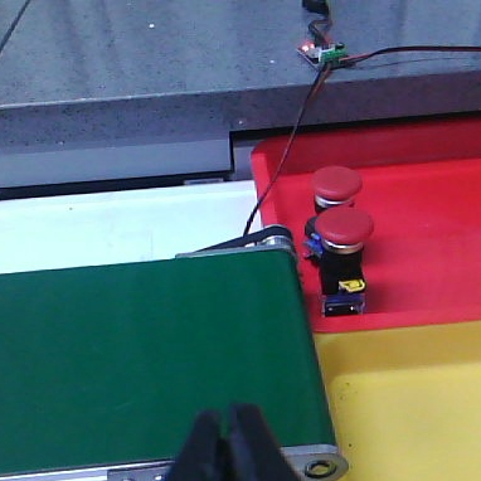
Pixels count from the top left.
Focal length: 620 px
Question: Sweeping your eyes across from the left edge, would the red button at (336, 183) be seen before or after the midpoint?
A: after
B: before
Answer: A

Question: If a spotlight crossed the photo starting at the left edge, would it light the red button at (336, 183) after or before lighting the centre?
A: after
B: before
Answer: A

